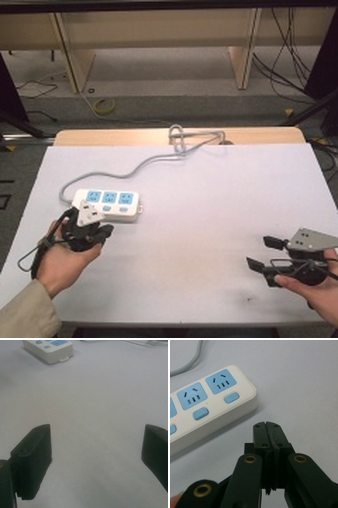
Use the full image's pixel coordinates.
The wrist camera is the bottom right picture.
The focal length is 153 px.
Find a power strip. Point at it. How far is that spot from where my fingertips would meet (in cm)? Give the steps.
Where the fingertips would meet: pixel (266, 434), depth ≈ 11.4 cm
Power strip: pixel (189, 413), depth ≈ 18.6 cm
Forward = object depth − fingertip depth = 18.6 − 11.4 = 7.2 cm
Right of the fingertips ≈ -8.8 cm
Down from the fingertips ≈ -2.0 cm
Total distance = √(forward² + right² + down²) = √(7.2² + (-8.8)² + (-2.0)²) = 11.5 cm
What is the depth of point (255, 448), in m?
0.082
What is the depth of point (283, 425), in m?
0.202
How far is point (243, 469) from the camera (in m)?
0.065
